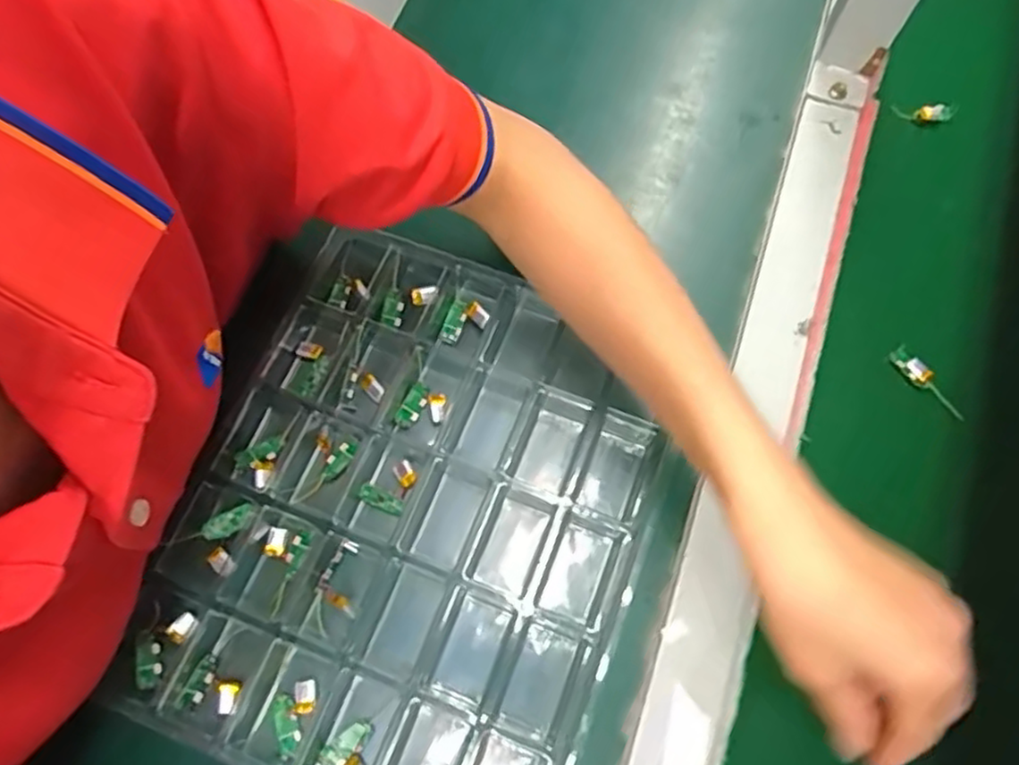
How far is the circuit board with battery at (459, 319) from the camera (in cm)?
43.1
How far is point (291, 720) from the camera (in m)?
0.36
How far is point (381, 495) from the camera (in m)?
0.40
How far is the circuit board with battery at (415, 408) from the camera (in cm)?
41.3
